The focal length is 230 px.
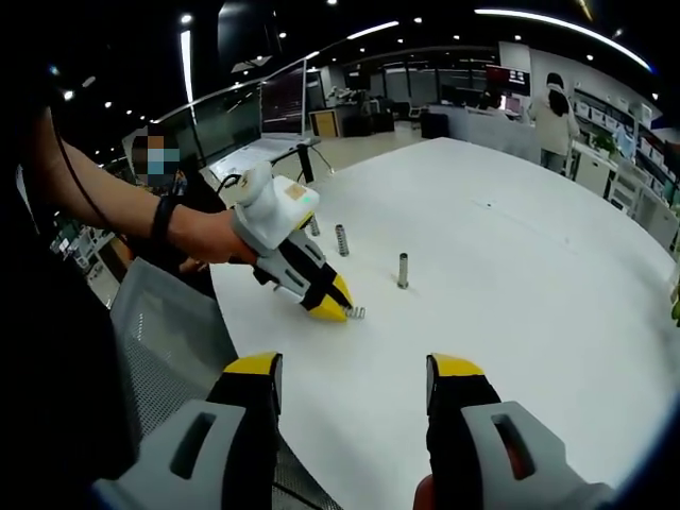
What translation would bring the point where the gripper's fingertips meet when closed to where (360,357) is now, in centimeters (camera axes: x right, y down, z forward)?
(1.0, 5.4, 12.4)

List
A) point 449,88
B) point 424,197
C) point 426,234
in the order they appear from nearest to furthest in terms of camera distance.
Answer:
point 426,234 < point 424,197 < point 449,88

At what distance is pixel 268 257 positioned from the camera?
22.5 centimetres

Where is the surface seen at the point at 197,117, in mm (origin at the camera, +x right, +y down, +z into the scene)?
(-3774, -3553, 3803)

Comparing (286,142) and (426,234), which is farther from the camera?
(286,142)

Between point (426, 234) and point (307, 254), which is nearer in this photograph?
point (307, 254)

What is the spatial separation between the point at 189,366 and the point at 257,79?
6.511m

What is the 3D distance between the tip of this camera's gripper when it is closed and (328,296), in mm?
142

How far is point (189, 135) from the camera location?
3935 mm

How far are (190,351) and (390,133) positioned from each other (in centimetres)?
535.9

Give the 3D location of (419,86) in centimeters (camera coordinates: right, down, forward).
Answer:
(170.5, -418.8, 405.0)

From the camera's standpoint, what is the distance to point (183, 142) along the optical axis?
3.928 m

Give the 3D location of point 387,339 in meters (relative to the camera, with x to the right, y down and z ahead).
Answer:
(0.048, 0.098, 0.263)

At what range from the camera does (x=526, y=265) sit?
302 mm

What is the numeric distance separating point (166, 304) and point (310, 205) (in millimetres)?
255

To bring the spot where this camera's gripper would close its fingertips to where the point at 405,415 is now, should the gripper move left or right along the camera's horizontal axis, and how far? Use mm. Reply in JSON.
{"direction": "right", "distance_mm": 55}

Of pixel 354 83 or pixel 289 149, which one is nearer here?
pixel 289 149

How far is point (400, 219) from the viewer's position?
452 millimetres

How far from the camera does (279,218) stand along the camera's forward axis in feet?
0.627

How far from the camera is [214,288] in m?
0.381

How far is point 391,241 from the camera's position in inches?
15.85

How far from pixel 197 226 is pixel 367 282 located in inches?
9.68

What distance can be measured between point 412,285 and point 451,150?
775 millimetres

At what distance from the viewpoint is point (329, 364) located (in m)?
0.247

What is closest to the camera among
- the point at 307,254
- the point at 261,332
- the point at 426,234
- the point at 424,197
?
the point at 307,254

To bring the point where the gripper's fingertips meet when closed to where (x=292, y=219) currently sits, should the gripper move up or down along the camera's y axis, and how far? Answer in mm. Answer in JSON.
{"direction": "up", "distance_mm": 98}

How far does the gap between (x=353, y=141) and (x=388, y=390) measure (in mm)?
4768
